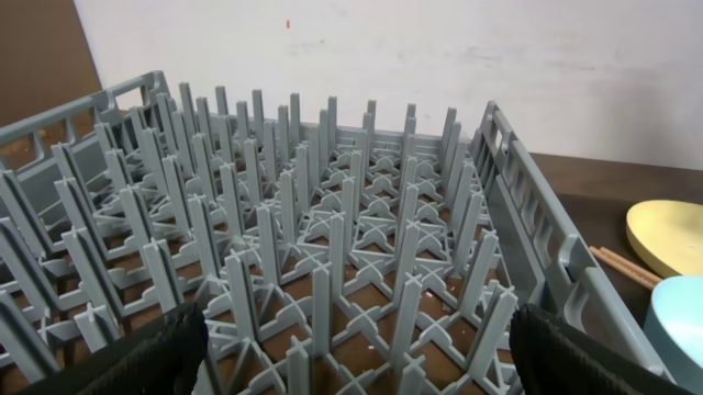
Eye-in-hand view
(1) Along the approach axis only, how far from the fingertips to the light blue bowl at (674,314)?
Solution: Around 14.1 centimeters.
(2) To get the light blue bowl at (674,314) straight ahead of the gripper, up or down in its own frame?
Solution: Down.
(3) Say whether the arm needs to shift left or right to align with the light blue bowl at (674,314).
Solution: Right.
